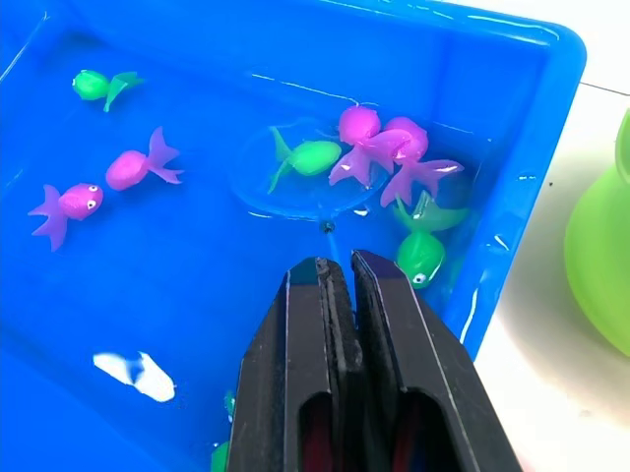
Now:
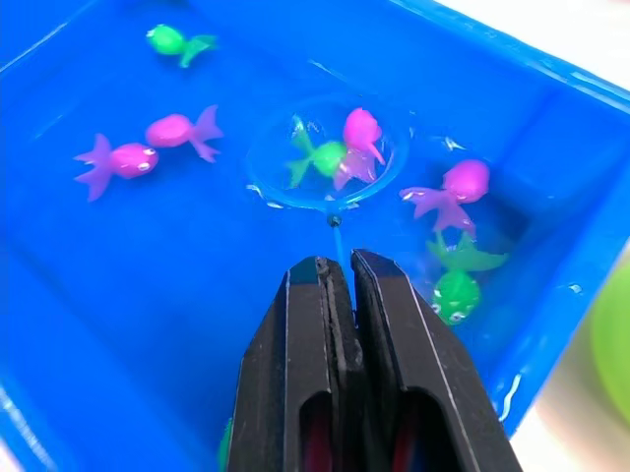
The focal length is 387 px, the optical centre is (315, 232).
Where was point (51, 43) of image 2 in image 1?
out of view
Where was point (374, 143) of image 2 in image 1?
moved
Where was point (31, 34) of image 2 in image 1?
out of view
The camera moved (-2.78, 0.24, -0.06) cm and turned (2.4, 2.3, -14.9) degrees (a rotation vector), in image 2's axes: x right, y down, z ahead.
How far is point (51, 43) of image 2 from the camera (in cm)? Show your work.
Match in image 1: out of view, so can't triangulate
Estimated depth ≈ 22.4 cm
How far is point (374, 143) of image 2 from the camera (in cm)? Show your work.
Match in image 1: it moved, so can't triangulate
Estimated depth ≈ 17.9 cm
